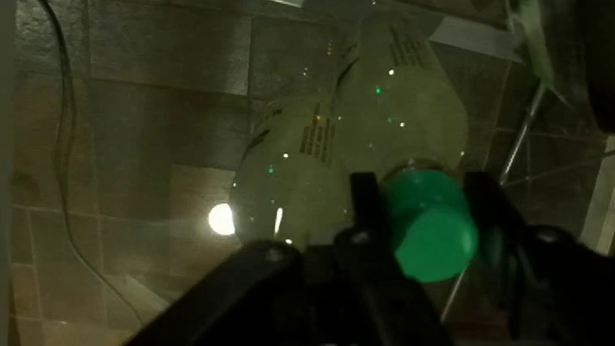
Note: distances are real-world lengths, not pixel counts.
How far is the spot at pixel <525, 179> from the spot at pixel <309, 153>?
The spot at pixel <525, 179> and the spot at pixel <309, 153> sit about 38.3 inches from each other.
I'd like to know the distance between the spot at pixel <549, 1> and the spot at pixel <532, 51>.
A straight line from the spot at pixel <549, 1> to the spot at pixel <532, 51> would be 2.1 inches long.
Given the spot at pixel <525, 179> and the spot at pixel <303, 119>, return the one farther from the camera.
Depth comparison of the spot at pixel <525, 179> and the spot at pixel <303, 119>: the farther is the spot at pixel <525, 179>.
Tell me the distance from the viewpoint to the spot at pixel <85, 174>.
The z-distance from the camera to the spot at pixel <85, 174> is 49.3 inches.
The spot at pixel <139, 171> closer than 22 inches to the lens? Reply YES or NO.
NO
farther from camera: the spot at pixel <309, 153> than the spot at pixel <549, 1>? Reply YES or NO.
YES
